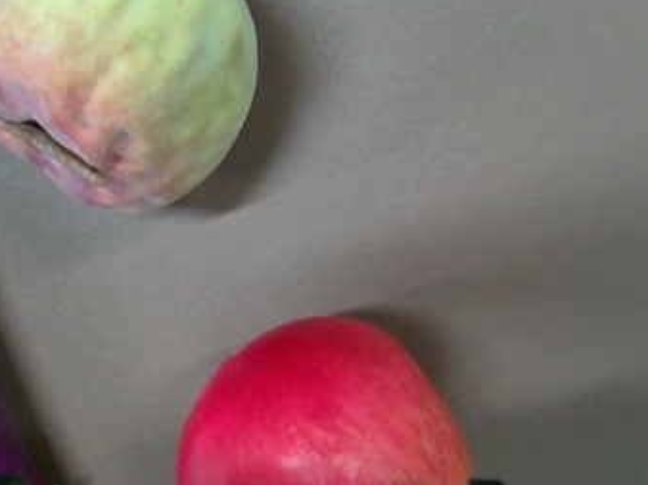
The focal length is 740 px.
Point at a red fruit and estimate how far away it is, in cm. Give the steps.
Location: (324, 468)
Edge pixels: (177, 480), (468, 480)
Size in pixels = 468 - 177 = 291 px
Physical size ~ 6.7 cm
Depth = focal length * physical size / size in pixels = 740 * 6.7 / 291 = 17.0 cm
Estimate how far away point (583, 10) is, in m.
0.209
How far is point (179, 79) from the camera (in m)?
0.164
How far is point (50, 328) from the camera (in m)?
0.239
